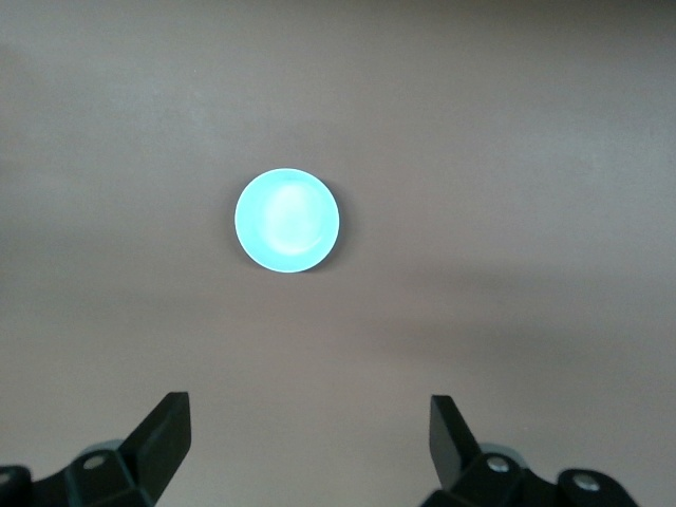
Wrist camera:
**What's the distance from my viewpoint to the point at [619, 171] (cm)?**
49.0 cm or so.

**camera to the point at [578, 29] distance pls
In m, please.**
Estimated at 0.464 m.

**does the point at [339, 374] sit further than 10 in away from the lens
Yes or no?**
yes

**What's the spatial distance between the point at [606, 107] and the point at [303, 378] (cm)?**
My estimate is 50.2 cm.

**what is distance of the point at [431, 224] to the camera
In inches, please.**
Around 19.9 in.

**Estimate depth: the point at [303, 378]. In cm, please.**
About 54.5 cm from the camera.

